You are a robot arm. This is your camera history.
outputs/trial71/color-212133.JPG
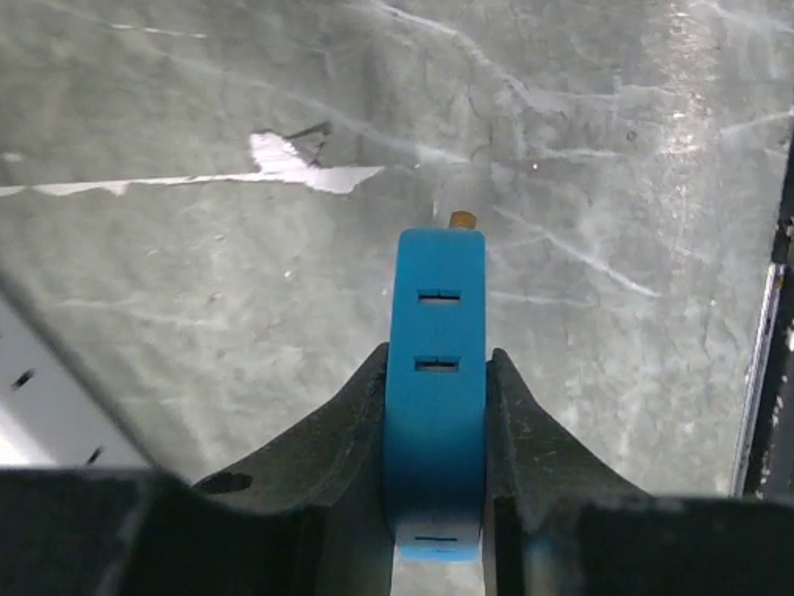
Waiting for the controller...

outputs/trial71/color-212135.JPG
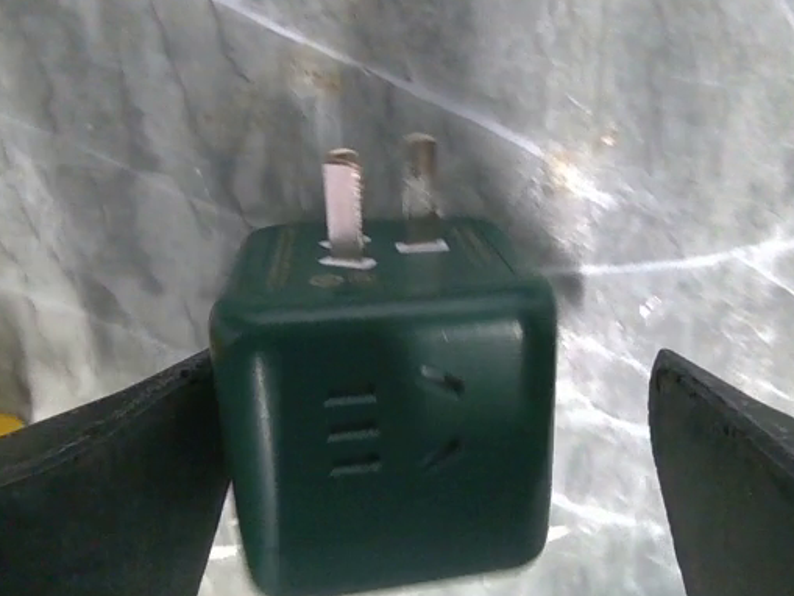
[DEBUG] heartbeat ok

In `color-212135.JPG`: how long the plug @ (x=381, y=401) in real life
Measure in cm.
About 8.8 cm.
